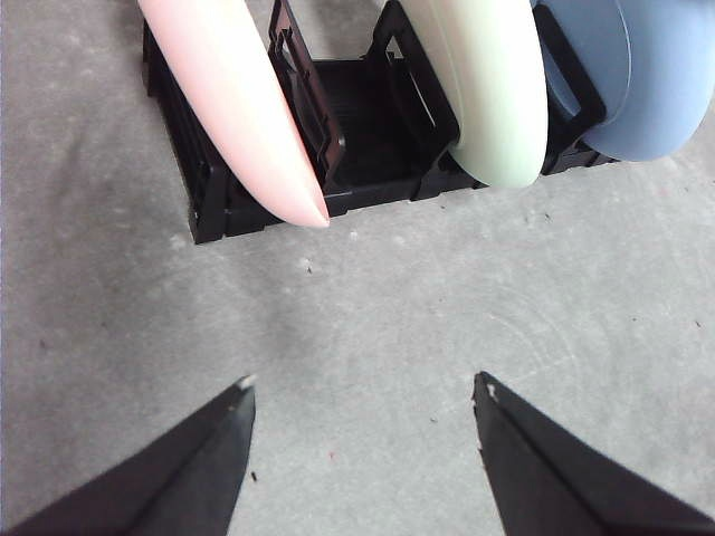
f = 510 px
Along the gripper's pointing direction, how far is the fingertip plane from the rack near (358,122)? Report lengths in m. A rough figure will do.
0.28 m more.

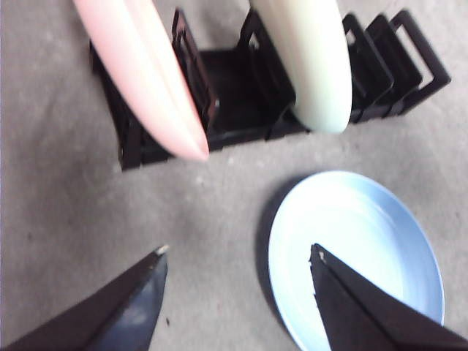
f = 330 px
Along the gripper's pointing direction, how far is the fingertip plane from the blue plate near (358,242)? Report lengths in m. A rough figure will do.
0.22 m more.

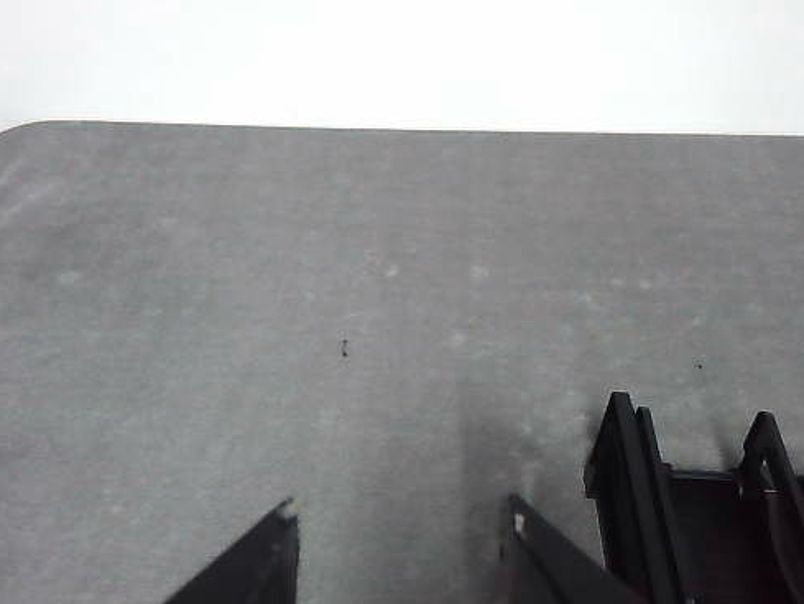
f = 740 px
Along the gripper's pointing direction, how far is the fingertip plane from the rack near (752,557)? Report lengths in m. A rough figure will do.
0.23 m more.

